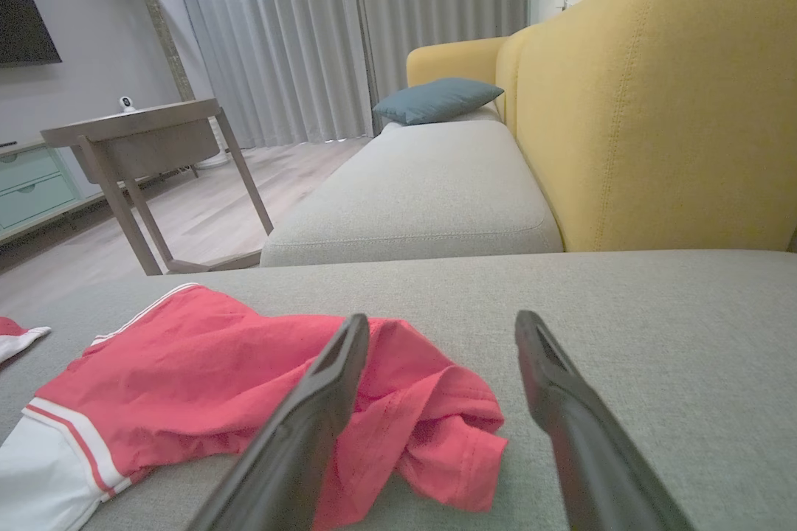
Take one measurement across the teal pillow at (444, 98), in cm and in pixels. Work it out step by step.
Physical span ≈ 52.8 cm
Opposite edges: (383, 116), (493, 85)
Apparent span = √((493 − 383)² + (116 − 85)²) = 114 px
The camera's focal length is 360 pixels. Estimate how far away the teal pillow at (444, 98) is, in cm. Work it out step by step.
Distance = focal length × physical span / apparent span = 360 × 52.8 / 114 = 166.7 cm
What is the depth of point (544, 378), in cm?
8.4
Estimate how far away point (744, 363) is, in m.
0.26
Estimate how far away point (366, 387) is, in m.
0.19
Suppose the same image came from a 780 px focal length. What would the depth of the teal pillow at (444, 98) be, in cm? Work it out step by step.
Distance = focal length × physical span / apparent span = 780 × 52.8 / 114 = 361.3 cm
